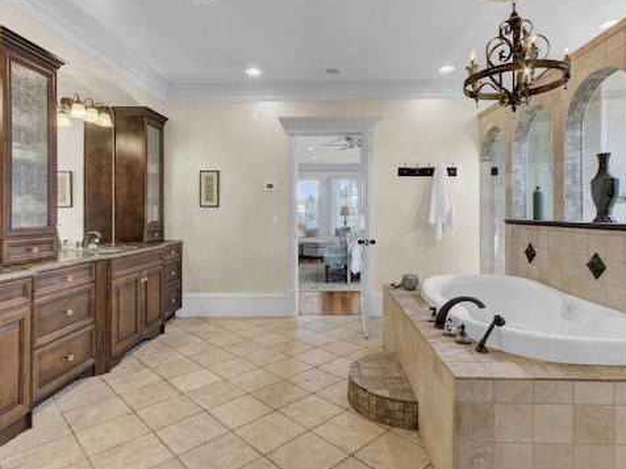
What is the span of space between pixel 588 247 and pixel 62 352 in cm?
339

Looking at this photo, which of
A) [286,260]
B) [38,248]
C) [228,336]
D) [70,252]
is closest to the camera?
[38,248]

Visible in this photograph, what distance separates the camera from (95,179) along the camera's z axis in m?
3.49

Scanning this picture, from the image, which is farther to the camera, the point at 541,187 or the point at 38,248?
the point at 541,187

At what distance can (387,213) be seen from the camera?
3.99m

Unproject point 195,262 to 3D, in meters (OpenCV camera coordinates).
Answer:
(-1.32, 0.31, 4.15)

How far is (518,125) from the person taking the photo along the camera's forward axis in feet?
10.6

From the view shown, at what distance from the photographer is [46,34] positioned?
8.30ft

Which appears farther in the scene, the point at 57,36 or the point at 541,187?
the point at 541,187

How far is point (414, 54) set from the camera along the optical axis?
311cm

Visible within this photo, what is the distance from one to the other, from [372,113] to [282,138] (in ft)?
3.50

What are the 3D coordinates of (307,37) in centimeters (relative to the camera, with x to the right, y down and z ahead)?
(-4, -163, 288)

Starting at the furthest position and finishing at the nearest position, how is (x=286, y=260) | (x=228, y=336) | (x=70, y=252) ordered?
(x=286, y=260), (x=228, y=336), (x=70, y=252)

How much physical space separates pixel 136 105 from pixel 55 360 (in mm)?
2448

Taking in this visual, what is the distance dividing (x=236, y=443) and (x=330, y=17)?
2.82 meters

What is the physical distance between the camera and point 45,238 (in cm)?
238

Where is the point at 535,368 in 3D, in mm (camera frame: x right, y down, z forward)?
(876, 524, 1349)

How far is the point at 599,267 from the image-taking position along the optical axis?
2068mm

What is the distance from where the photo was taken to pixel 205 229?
413 centimetres

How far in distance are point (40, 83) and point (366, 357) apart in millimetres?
2748

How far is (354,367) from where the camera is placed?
2.28m

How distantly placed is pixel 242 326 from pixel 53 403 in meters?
1.68

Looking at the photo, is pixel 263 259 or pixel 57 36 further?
pixel 263 259
